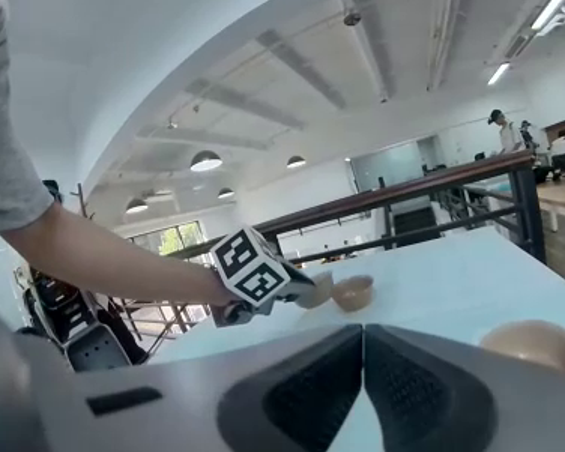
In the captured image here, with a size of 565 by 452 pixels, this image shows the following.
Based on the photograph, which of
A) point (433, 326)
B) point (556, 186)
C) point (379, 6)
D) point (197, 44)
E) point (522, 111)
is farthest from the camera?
point (522, 111)

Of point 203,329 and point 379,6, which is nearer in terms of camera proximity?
point 203,329

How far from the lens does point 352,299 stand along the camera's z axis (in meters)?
0.493

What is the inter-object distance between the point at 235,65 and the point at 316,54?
1.450 meters

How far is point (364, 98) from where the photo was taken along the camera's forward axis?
520.2cm

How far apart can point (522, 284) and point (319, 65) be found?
4.896 meters

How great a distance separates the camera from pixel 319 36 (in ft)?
10.082

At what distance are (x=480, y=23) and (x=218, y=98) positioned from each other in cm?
497.1

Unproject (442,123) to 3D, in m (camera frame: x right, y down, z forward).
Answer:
(3.806, -2.611, 4.369)

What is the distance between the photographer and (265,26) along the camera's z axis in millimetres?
1135

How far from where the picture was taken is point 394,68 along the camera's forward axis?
12.971 feet

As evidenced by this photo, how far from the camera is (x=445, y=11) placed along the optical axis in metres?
1.937

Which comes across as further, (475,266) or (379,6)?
(379,6)

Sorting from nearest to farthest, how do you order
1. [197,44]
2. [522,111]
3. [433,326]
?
[433,326], [197,44], [522,111]

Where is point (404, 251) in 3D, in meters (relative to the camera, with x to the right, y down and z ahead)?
(0.431, 0.098, 0.734)

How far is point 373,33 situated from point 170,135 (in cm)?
433.8

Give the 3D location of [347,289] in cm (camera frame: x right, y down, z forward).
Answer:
(15.8, 16.3, 55.4)

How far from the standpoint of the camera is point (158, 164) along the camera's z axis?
5792 millimetres

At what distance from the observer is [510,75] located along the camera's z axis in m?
3.076

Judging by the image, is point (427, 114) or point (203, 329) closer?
point (203, 329)

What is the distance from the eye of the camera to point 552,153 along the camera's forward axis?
2.009ft

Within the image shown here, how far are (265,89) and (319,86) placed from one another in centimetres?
118.3

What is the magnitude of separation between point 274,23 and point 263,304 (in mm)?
1510
